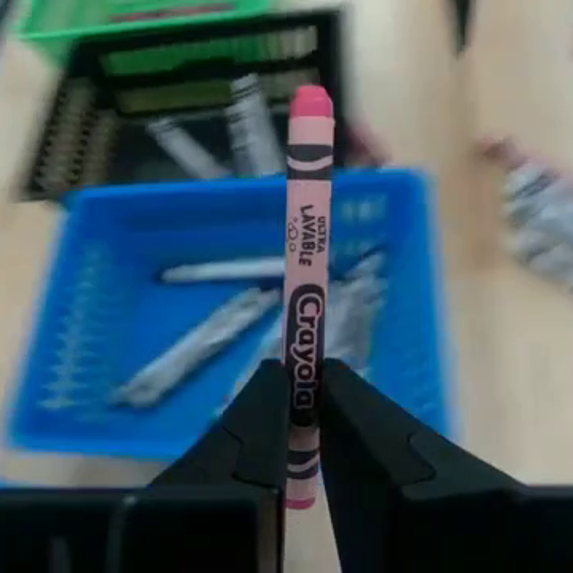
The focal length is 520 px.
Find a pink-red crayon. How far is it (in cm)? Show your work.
Location: (304, 239)
Opposite edges: (296, 510), (313, 85)
Size in the image = sqrt((313 - 296)**2 + (510 - 85)**2) = 425 px
True size ~ 8.1 cm
Distance = focal length * true size / size in the image = 520 * 8.1 / 425 = 9.9 cm
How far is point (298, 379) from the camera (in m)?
0.098
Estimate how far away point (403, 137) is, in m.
0.285
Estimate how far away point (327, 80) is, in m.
0.275
